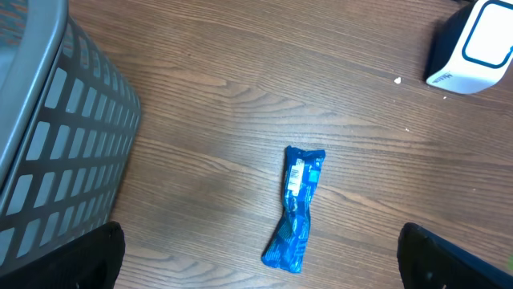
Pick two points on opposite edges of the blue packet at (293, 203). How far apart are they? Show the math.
Physical size ≈ 17.8 cm
Edges: (280, 267), (305, 151)
Apparent size = √((305 - 280)² + (267 - 151)²) = 119 px
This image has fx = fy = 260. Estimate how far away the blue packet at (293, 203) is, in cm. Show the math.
Distance = focal length · physical size / apparent size = 260 · 17.8 / 119 = 38.9 cm
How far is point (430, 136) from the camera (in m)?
0.439
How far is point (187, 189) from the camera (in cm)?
40.4
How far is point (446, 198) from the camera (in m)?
0.436
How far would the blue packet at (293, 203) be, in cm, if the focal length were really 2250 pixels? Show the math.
Distance = focal length · physical size / apparent size = 2250 · 17.8 / 119 = 336.6 cm
